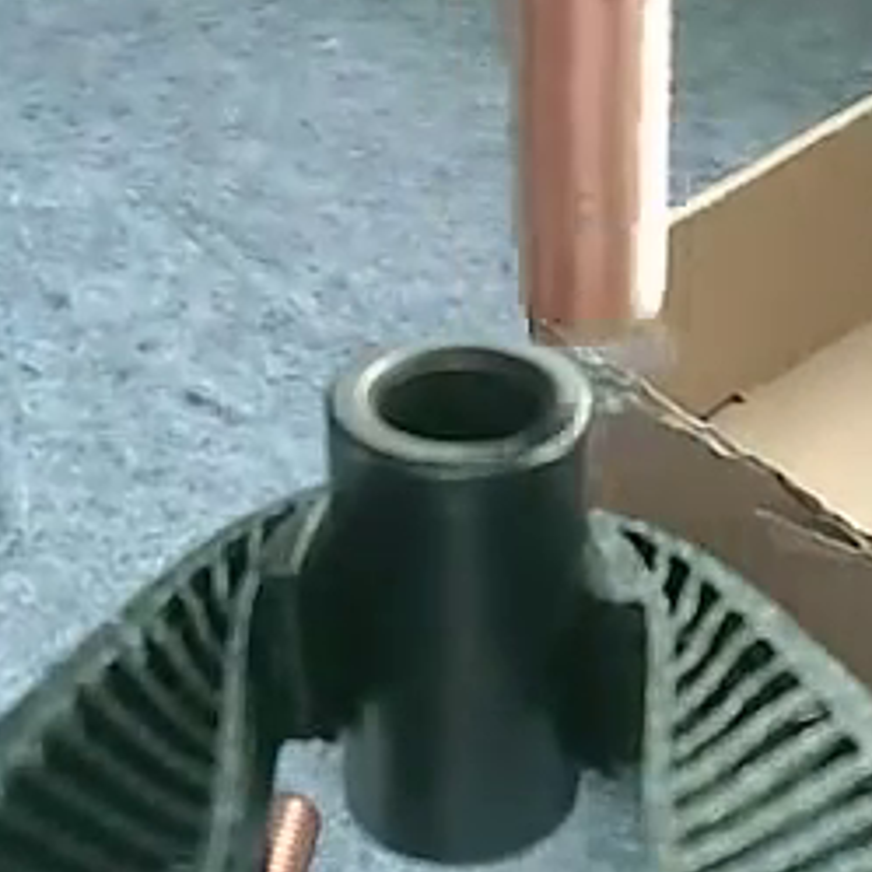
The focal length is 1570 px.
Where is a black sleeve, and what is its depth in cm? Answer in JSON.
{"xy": [457, 509], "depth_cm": 10.4}
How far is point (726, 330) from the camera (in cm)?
31.0
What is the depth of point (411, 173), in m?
0.402
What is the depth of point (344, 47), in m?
0.458
